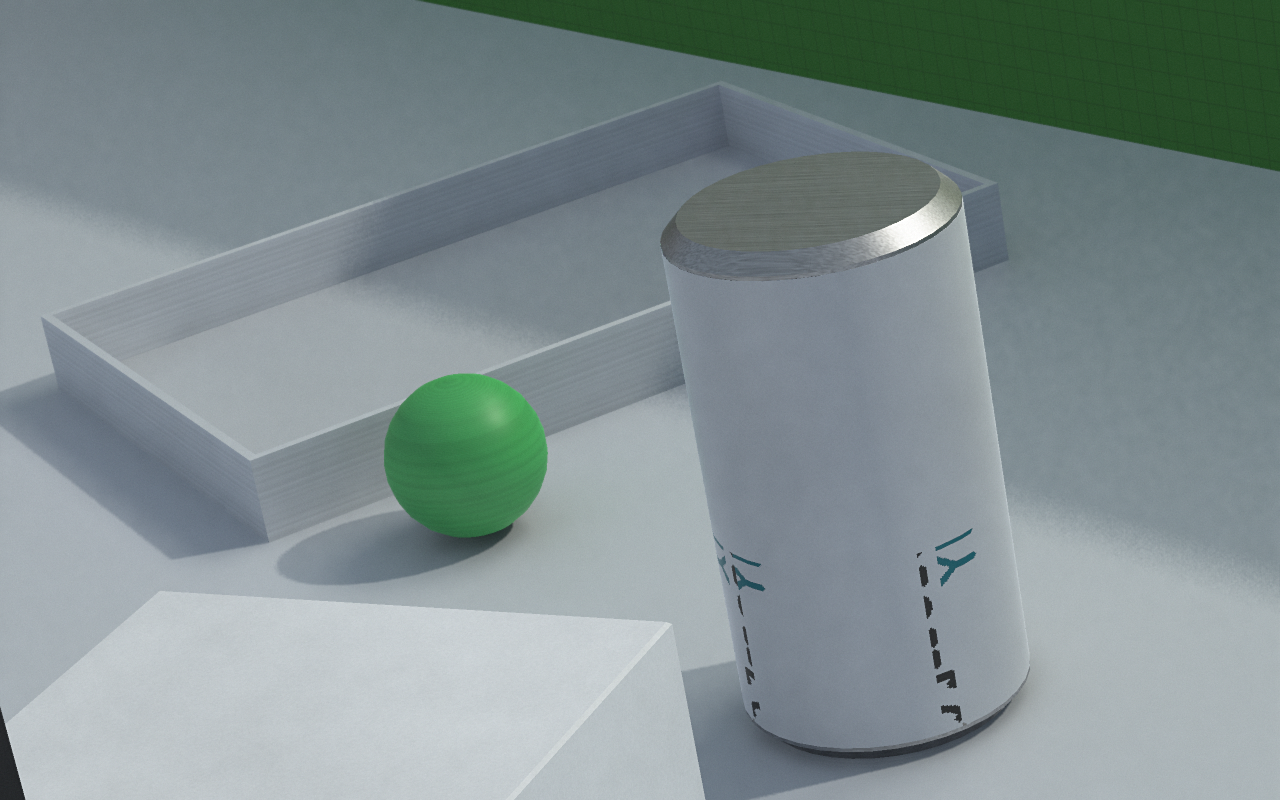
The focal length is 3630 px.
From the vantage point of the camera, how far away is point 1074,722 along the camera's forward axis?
0.805m

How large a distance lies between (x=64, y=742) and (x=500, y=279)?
1.386ft

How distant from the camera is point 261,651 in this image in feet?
2.416

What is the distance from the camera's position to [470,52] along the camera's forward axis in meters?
1.354

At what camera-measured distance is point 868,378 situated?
766 millimetres

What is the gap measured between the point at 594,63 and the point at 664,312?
1.042 ft

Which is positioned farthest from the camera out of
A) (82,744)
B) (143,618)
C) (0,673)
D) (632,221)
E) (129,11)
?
(129,11)

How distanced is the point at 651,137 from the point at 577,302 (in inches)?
4.36

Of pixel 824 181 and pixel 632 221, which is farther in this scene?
pixel 632 221

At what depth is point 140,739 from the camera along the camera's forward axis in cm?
70.9

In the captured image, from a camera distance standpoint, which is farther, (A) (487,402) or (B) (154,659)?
(A) (487,402)

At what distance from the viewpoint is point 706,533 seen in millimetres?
929

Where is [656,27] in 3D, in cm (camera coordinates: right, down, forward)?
(0.7, -15.1, 147.2)

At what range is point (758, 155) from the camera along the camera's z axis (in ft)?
3.871

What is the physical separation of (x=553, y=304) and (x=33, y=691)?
0.241 meters

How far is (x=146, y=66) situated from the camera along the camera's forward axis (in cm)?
141.1

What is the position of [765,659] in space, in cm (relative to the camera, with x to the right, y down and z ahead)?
(2.8, 5.7, 80.5)
